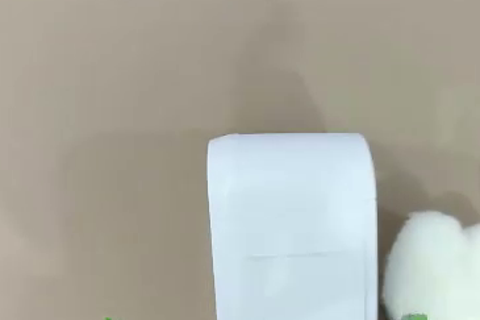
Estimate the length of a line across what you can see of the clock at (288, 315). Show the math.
Actual size ~ 4.6 cm
Edges: (216, 315), (375, 315)
Apparent size = 375 - 216 = 159 px
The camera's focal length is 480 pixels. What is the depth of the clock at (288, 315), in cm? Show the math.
Distance from the camera = focal length * actual size / apparent size = 480 * 4.6 / 159 = 13.9 cm
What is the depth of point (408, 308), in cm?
16.9
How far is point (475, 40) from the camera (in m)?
0.19
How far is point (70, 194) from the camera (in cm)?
20.0
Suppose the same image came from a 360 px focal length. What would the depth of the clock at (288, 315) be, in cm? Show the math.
Distance from the camera = focal length * actual size / apparent size = 360 * 4.6 / 159 = 10.4 cm
